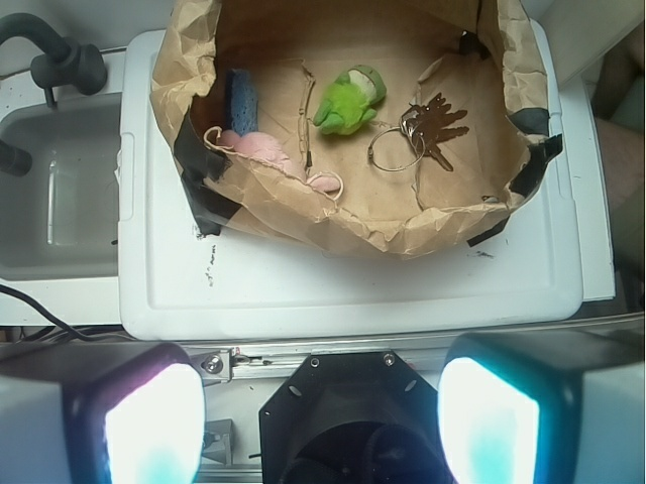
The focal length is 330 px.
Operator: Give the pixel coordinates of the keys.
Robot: 436,123
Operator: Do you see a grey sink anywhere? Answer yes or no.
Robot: Yes
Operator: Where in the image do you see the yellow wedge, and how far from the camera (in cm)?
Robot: I'd need a view that shows the yellow wedge, and this one doesn't.
